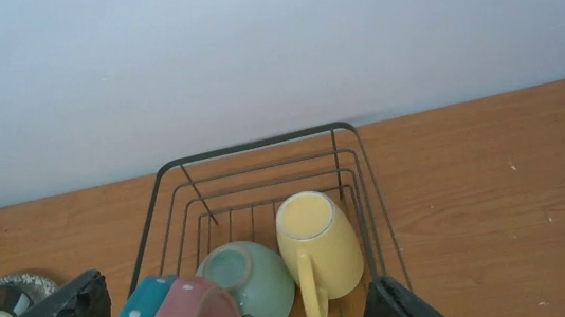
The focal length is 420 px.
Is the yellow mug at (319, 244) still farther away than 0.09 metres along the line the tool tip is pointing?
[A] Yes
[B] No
[A]
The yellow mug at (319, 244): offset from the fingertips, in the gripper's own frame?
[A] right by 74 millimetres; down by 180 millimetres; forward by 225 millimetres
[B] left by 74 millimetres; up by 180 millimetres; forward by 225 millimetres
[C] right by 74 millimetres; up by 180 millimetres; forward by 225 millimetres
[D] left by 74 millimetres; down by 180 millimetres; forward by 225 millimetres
[A]
